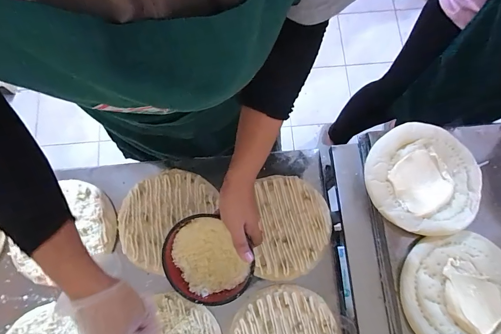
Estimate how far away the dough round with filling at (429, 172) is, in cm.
51.7
